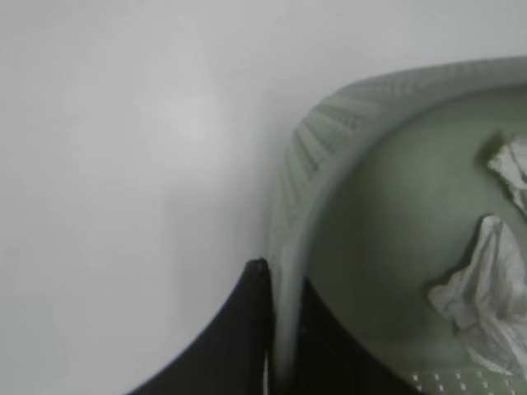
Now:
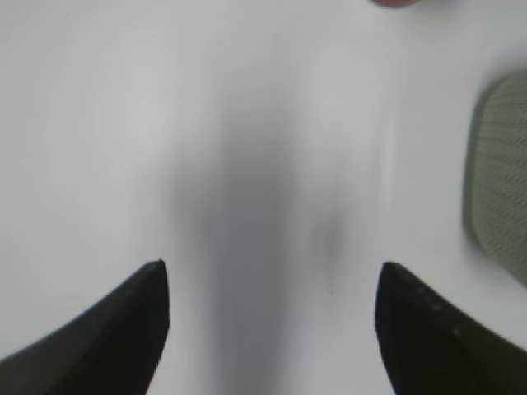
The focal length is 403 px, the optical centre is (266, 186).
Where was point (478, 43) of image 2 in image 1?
out of view
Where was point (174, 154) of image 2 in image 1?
[38, 108]
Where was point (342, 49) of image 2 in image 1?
out of view
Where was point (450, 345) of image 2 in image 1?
on the gripper
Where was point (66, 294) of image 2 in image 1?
out of view
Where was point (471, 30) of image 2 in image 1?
out of view
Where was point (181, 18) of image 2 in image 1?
out of view
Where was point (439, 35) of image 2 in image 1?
out of view
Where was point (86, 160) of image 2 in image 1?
out of view
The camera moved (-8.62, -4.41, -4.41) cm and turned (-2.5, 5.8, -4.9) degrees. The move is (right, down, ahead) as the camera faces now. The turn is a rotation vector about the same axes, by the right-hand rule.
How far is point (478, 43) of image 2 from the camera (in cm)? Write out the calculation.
Same point in image 1: out of view, so can't triangulate
Estimated depth ≈ 25.3 cm
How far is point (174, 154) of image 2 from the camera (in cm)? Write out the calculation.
Same point in image 1: (38, 108)
Lens distortion: small
Corrected for the turn = (38, 108) rotated by (2.5, -5.8, 4.9) degrees = (-13, 61)
Shift in x = -13 - 174 = -187 px
Pixels from centre = -13 - 266 = -279 px
Depth = (focal length · move right - pixels from centre · move ahead) / shift = (403 · (-8.62) - (-279) · (-4.41)) / (-187) = (-3473.86 - 1230.39) / (-187) = -4704.25 / (-187) = 25.2 cm
